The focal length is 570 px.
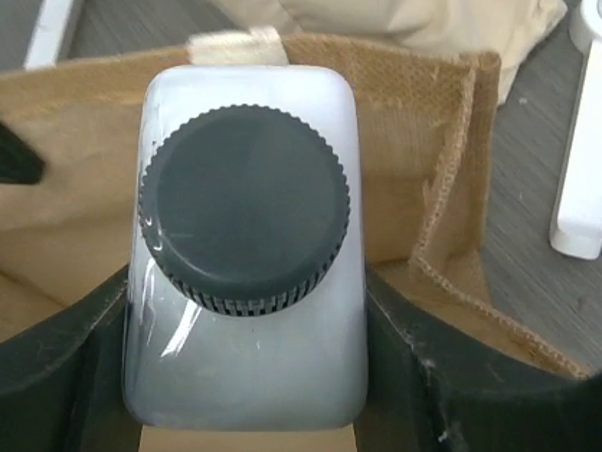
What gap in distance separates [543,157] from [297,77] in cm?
35.3

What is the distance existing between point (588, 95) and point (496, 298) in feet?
0.516

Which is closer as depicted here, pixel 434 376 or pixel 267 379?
pixel 434 376

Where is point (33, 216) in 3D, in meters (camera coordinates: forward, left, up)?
(0.294, 0.144, 0.005)

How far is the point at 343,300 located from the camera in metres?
0.108

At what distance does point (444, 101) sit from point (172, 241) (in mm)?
145

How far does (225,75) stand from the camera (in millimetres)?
115

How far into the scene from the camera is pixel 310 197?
0.094m

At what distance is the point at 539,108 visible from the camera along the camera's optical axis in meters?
0.432

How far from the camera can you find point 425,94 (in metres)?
0.208

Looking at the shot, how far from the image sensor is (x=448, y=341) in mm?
92

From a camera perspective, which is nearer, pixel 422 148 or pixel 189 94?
pixel 189 94

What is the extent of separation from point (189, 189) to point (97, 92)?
0.161 metres

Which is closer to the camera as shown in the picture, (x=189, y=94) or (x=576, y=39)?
(x=189, y=94)

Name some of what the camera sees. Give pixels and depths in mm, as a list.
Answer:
- bottle (244, 347): 104 mm
- black cap (244, 209): 93 mm

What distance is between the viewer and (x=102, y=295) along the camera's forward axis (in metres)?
0.112

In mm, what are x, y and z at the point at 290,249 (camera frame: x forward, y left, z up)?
(92, 2, -4)

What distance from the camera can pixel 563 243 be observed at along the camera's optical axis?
384 millimetres
